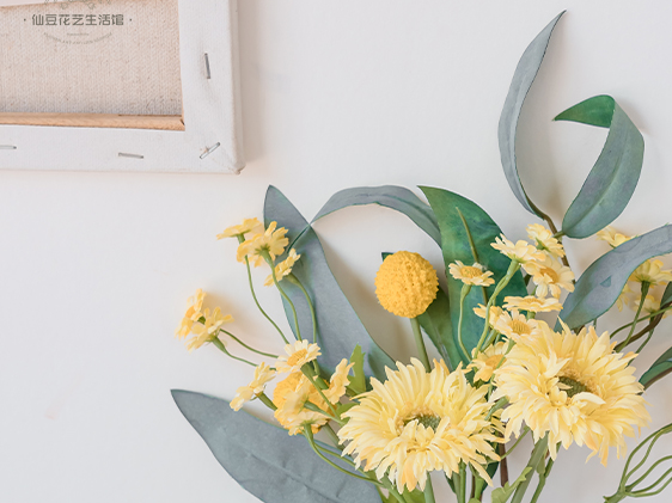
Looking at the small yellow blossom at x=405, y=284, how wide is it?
Best guess: 0.034 m.
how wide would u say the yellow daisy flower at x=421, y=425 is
Around 0.080 m across.
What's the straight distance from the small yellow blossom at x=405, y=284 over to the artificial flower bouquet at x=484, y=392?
It's about 0.082 m.
